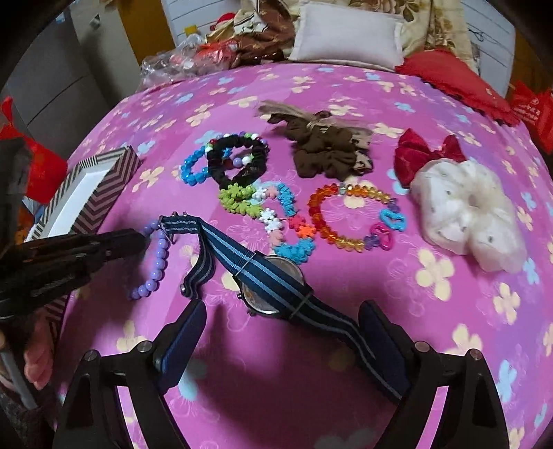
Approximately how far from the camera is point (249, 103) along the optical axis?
28.5 cm

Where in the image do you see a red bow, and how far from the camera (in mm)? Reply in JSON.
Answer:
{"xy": [421, 152], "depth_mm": 158}

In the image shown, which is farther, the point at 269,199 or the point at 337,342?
the point at 269,199

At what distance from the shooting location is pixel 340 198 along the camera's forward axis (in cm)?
16.6

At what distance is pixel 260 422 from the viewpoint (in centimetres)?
9.4

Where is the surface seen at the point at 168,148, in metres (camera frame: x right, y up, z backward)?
(-0.156, 0.137, -0.252)

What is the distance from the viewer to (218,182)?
18.5cm

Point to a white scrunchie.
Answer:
(467, 221)

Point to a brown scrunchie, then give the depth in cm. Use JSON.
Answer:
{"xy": [325, 152], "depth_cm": 16.9}

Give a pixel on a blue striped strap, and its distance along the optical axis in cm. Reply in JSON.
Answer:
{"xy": [273, 286], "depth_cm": 12.2}

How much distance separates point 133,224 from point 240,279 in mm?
147

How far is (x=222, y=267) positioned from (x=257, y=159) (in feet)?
0.348

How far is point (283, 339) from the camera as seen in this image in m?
0.119

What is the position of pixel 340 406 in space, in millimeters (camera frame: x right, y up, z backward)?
(36, -94, -94)

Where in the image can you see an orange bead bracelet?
(348,213)

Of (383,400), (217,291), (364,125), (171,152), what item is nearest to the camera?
(383,400)

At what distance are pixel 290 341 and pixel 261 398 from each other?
0.040 meters

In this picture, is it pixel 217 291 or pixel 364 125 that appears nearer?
pixel 217 291

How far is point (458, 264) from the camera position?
12.2 centimetres

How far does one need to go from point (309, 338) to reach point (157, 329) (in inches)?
4.27

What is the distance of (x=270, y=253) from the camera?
149 millimetres

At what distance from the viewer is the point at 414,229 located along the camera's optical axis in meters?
0.143
